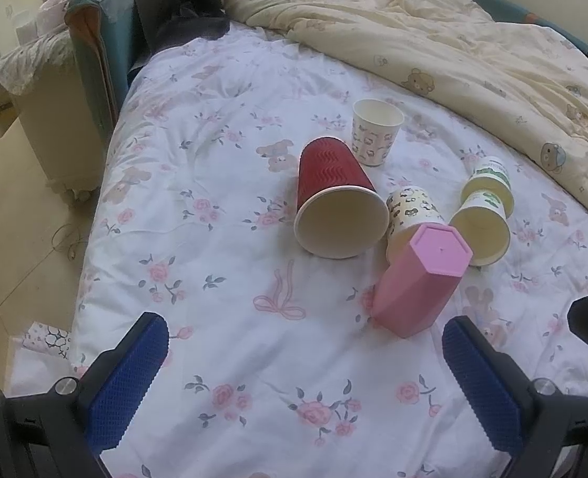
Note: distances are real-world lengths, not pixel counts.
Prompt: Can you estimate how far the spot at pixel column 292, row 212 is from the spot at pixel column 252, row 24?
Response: 748 millimeters

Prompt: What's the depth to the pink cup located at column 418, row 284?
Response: 221 millimeters

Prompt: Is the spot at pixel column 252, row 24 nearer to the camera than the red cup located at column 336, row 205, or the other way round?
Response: the red cup located at column 336, row 205

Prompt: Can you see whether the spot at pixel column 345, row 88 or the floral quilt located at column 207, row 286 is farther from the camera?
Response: the spot at pixel column 345, row 88

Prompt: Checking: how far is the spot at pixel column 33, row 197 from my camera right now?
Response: 960 millimeters

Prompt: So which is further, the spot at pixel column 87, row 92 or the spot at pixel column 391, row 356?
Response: the spot at pixel column 87, row 92

